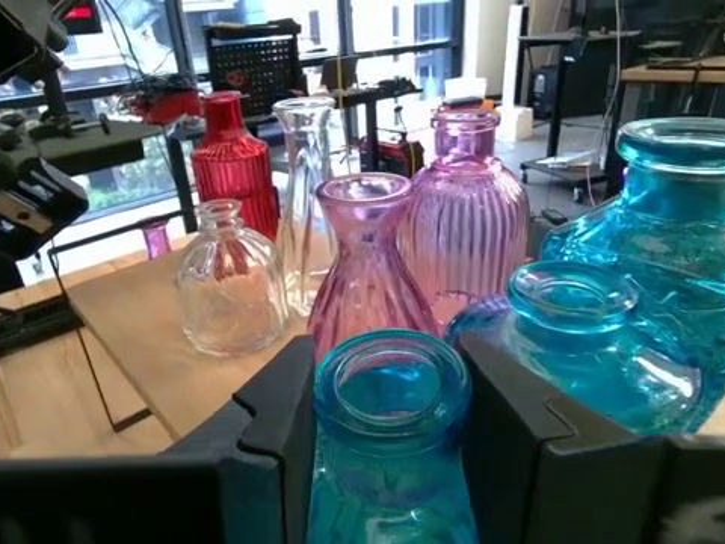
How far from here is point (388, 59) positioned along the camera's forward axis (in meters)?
4.804

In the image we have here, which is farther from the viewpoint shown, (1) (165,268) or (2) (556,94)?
(2) (556,94)

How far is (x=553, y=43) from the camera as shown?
3133 mm

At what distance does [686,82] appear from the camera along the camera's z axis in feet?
8.488

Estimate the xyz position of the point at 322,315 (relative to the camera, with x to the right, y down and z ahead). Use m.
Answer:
(-0.017, 0.018, 0.205)

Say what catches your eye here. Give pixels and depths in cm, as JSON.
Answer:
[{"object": "blue vase", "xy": [388, 431], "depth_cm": 8.7}]

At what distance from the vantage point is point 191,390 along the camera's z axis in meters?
0.256

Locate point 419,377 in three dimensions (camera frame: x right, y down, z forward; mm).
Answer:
(11, 20, 95)

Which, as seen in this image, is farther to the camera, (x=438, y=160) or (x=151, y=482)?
(x=438, y=160)

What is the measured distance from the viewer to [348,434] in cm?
8.8

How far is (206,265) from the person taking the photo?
27.1 centimetres

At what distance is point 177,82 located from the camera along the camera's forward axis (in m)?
2.462

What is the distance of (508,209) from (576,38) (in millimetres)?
3347

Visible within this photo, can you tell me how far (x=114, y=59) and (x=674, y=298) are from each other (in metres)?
3.734

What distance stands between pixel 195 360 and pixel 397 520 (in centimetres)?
21.1

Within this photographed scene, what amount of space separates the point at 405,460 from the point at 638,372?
7.5 cm

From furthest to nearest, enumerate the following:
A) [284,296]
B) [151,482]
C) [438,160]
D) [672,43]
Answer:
[672,43], [284,296], [438,160], [151,482]

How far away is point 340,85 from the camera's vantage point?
8.986 ft
